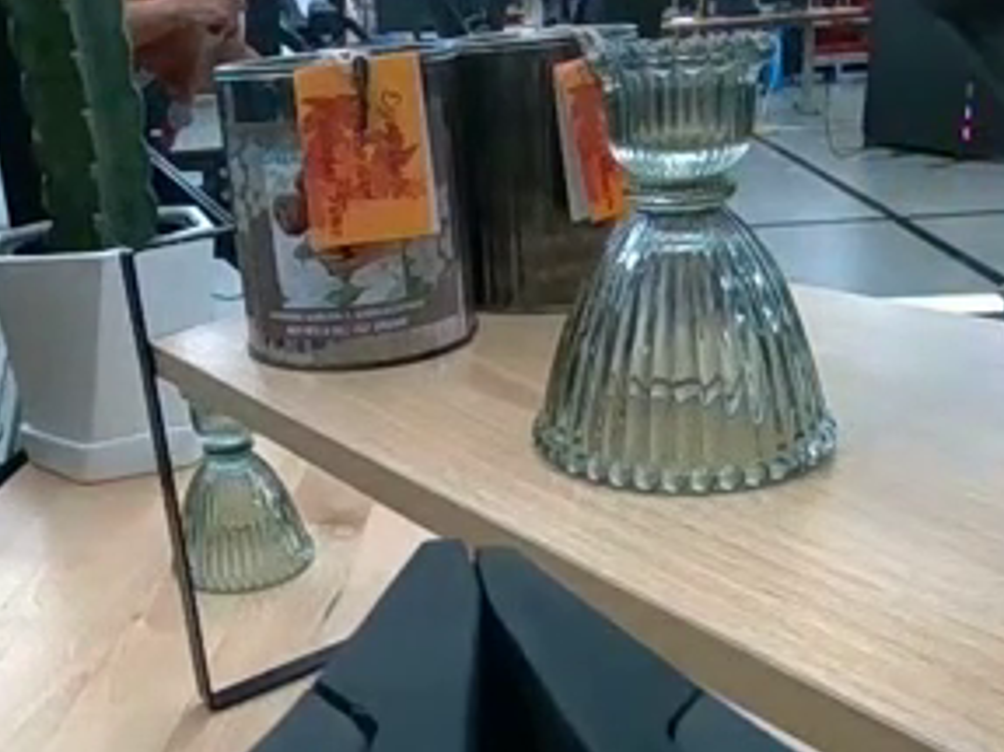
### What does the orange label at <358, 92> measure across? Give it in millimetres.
34 mm

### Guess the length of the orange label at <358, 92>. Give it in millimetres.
51 mm

